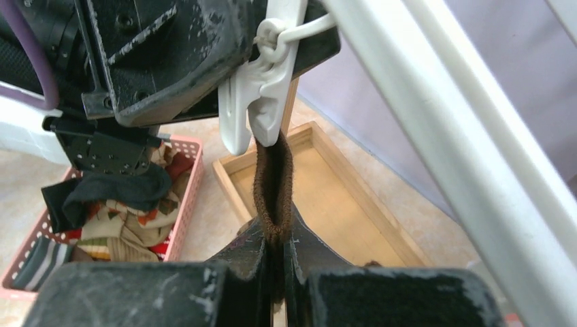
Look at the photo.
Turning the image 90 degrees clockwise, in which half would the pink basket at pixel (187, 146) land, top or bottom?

top

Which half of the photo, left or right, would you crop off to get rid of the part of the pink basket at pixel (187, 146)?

left

